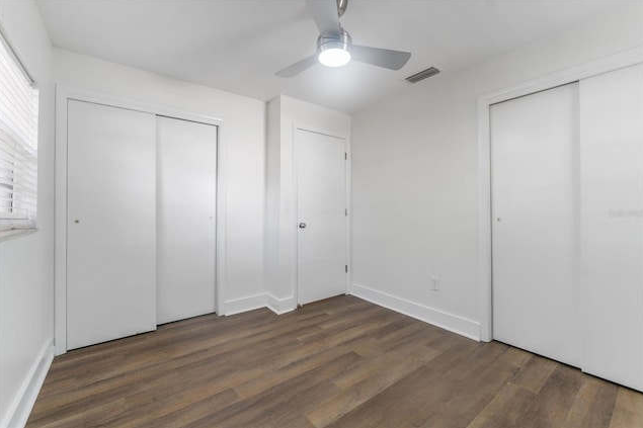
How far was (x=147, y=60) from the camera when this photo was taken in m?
2.35

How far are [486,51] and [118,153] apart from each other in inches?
128

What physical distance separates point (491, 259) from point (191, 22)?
3.02 m

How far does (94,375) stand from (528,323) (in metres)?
3.27

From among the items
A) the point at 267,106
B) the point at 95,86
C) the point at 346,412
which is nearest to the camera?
the point at 346,412

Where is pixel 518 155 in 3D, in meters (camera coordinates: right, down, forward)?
(1.64, -0.49, 2.25)

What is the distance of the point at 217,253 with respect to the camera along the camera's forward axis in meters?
2.99

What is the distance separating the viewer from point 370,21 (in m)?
1.87

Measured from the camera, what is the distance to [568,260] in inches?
79.7

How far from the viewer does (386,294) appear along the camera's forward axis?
3244 mm

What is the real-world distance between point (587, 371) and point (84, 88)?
14.4 ft

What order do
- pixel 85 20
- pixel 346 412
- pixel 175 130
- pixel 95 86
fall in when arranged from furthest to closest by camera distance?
pixel 175 130 > pixel 95 86 > pixel 85 20 > pixel 346 412

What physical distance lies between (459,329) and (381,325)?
0.71 metres

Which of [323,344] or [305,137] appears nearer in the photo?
[323,344]

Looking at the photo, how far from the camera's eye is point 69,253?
2202 millimetres

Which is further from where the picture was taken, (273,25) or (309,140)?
(309,140)

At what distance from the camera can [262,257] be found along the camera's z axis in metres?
3.29

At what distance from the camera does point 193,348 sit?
89.2 inches

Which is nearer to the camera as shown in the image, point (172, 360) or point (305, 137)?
point (172, 360)

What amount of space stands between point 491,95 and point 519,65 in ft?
0.89

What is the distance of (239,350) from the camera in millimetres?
2238

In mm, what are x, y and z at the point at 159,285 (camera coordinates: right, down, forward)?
(-1605, 711, 2688)

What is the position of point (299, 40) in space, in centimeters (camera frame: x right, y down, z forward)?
(-17, -134, 209)
